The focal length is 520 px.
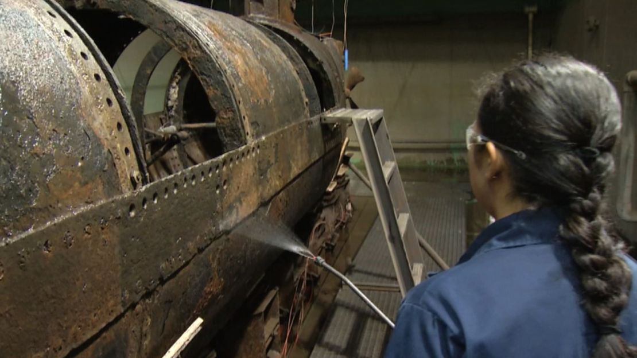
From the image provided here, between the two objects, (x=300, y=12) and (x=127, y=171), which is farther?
(x=300, y=12)

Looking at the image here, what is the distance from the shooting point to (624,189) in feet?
12.1

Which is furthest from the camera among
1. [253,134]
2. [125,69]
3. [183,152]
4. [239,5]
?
[125,69]

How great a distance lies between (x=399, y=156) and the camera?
7332 mm

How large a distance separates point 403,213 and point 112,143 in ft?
6.91

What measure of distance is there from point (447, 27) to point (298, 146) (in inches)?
198

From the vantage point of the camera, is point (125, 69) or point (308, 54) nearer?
point (308, 54)

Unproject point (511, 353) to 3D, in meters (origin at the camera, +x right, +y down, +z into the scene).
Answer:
(0.28, 0.26, 0.75)

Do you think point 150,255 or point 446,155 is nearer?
point 150,255

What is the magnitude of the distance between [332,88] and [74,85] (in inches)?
95.3

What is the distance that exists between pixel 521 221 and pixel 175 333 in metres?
1.01

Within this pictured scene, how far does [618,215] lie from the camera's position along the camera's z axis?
147 inches

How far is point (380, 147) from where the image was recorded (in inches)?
120

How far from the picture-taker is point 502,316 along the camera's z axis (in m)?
0.76

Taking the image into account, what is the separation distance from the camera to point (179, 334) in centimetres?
147

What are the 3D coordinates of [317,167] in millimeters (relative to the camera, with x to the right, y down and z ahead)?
(-5, -65, 2971)

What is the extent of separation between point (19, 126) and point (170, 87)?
1.87 m

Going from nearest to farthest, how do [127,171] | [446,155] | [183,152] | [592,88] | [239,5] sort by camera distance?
[592,88] → [127,171] → [183,152] → [239,5] → [446,155]

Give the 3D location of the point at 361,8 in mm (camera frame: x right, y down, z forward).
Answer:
(535, -2136, 6449)

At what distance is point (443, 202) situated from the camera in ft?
18.1

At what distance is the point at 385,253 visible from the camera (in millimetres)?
4180

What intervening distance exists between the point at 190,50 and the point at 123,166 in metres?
0.76

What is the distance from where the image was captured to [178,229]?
1.34 meters
